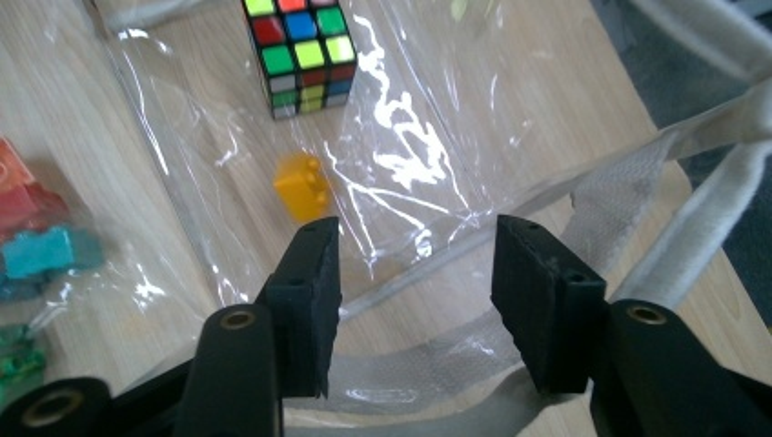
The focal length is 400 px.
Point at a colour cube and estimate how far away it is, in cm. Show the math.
Position in the image: (299, 30)
Edge pixels: (258, 60), (350, 38)
Size in the image = √((350 - 258)² + (60 - 38)²) = 95 px
True size ≈ 5.5 cm
Depth = focal length × true size / size in the image = 400 × 5.5 / 95 = 23.2 cm
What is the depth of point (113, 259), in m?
0.243
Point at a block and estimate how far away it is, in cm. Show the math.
Position in the image: (301, 186)
Edge pixels: (280, 197), (325, 178)
Size in the image = √((325 - 280)² + (197 - 178)²) = 49 px
True size ≈ 3.1 cm
Depth = focal length × true size / size in the image = 400 × 3.1 / 49 = 25.3 cm
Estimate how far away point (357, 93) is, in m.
0.290
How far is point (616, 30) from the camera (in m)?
0.347
